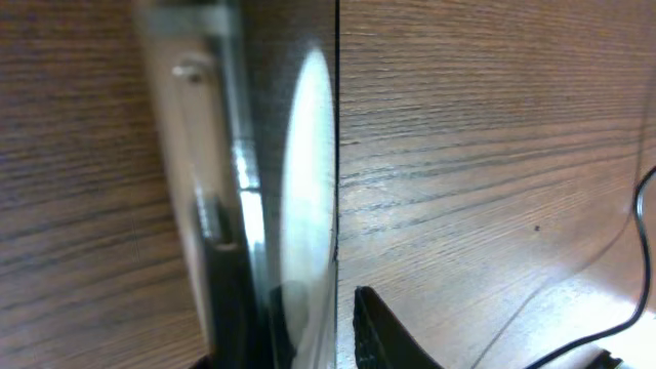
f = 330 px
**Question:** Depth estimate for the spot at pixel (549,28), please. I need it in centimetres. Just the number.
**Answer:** 14.3

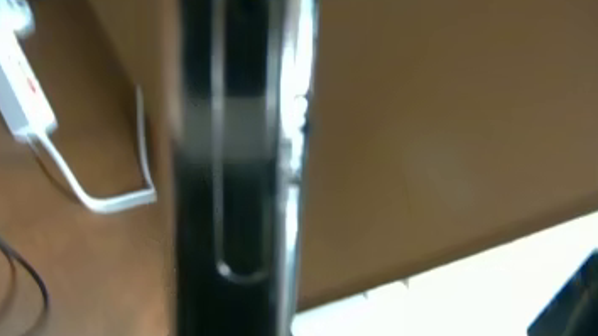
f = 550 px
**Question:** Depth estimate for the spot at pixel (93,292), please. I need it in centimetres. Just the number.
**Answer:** 54.9

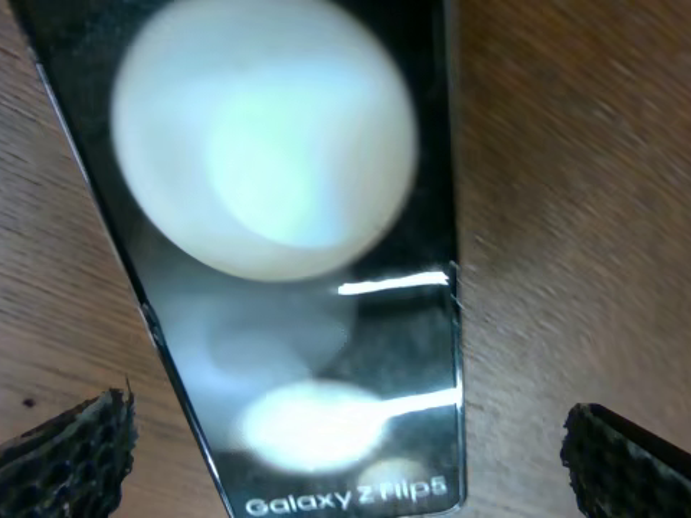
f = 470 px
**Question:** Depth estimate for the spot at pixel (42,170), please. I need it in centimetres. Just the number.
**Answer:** 10.1

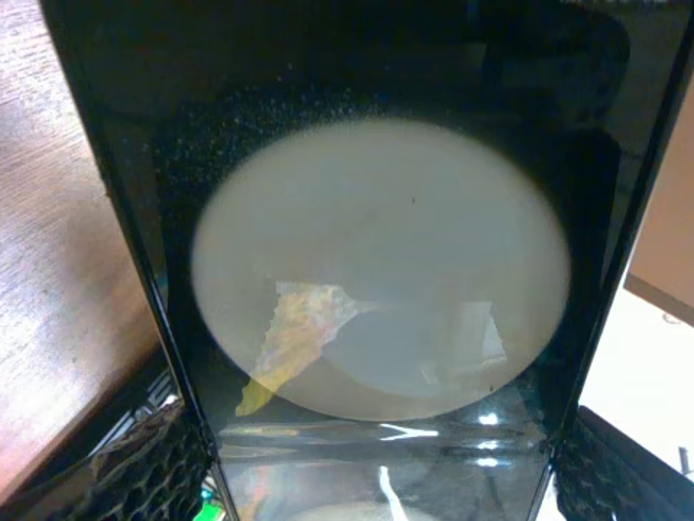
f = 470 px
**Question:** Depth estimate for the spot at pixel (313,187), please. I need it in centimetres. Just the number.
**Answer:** 6.4

